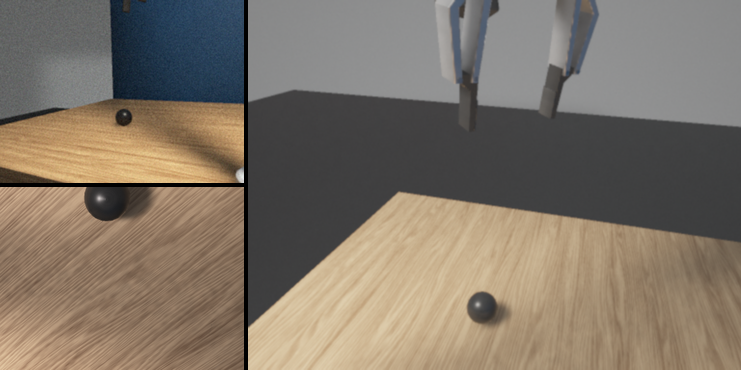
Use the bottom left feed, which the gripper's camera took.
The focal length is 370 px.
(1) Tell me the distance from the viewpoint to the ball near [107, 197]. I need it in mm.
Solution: ~332 mm
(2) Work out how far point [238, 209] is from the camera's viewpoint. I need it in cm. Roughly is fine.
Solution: ~38 cm
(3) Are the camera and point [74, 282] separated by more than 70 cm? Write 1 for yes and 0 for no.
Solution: 0
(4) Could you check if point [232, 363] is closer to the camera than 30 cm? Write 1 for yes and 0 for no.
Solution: 0
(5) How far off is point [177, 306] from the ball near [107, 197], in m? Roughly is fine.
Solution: ~0.15 m
